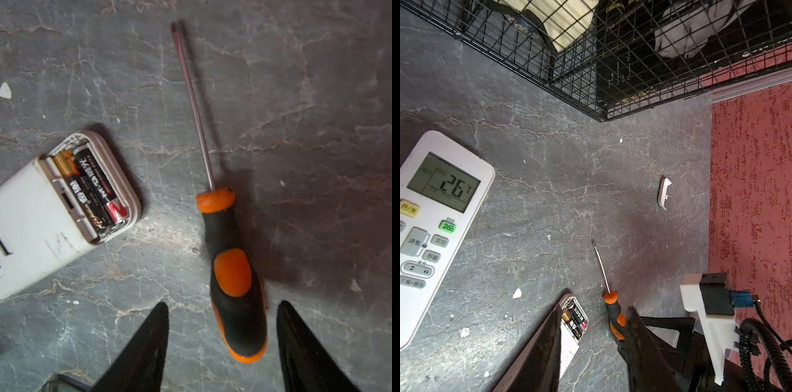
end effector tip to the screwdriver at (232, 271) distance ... 0.02 m
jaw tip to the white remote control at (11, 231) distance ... 0.13 m
